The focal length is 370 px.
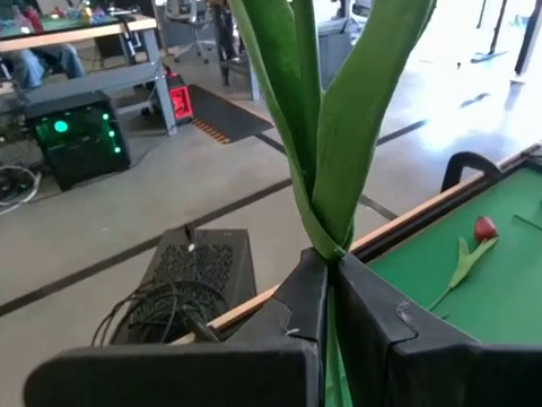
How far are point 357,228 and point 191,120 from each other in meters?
1.815

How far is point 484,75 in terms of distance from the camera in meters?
3.514

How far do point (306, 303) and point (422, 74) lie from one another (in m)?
4.132

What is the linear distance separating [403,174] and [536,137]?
1.144 metres

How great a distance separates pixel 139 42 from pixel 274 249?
1.762 meters

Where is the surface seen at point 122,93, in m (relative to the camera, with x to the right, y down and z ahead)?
(-1.119, -0.834, 2.851)

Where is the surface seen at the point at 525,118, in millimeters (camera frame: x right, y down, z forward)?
(1998, -670, 2722)

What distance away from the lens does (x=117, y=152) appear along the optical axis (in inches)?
95.40

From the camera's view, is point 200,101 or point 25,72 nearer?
point 25,72

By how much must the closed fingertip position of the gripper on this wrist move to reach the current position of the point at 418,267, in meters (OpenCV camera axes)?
(0.199, 0.074, 0.415)

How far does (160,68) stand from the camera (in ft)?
8.443

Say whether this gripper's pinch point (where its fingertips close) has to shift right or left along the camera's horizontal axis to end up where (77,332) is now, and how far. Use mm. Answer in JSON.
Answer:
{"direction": "left", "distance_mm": 786}

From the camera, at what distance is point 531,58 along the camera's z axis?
10.964ft

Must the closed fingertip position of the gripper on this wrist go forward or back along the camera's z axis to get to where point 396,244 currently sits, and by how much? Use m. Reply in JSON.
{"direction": "forward", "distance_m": 0.456}

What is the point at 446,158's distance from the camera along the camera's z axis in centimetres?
232.4

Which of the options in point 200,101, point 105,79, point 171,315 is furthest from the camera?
point 200,101

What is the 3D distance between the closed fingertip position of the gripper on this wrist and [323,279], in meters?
0.026

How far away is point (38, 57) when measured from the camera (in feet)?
7.751

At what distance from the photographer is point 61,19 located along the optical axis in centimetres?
238.5

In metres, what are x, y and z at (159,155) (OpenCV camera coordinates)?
(-0.771, -0.335, 2.617)

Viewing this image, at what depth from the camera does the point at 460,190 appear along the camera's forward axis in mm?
644

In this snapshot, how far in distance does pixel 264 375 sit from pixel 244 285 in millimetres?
920

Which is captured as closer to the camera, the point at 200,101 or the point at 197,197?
the point at 197,197

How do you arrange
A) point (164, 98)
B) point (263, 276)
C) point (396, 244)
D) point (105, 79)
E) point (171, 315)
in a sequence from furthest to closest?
1. point (164, 98)
2. point (105, 79)
3. point (263, 276)
4. point (171, 315)
5. point (396, 244)

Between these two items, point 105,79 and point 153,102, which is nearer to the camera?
point 105,79

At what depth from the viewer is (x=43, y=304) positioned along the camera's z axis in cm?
163.1

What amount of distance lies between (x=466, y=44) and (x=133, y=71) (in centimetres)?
372.9
